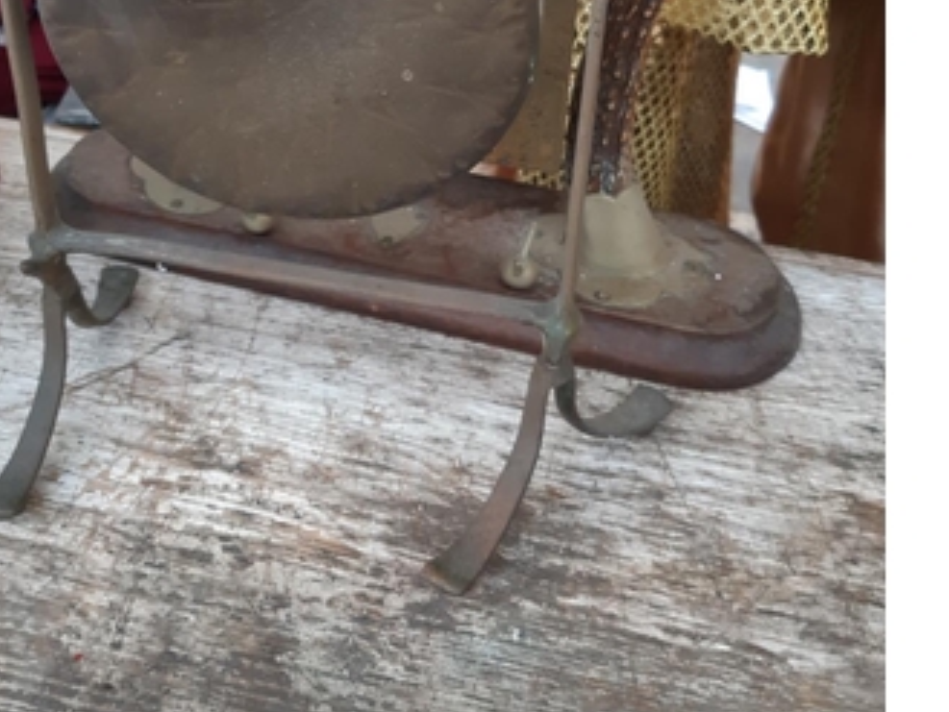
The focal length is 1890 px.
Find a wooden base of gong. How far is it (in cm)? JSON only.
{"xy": [457, 263], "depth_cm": 82.1}
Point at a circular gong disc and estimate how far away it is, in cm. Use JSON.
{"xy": [292, 4], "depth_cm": 67.6}
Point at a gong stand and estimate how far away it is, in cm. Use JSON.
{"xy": [488, 12], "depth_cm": 65.3}
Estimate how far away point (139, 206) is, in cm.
86.5
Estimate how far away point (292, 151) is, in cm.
70.3
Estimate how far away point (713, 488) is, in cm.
74.3
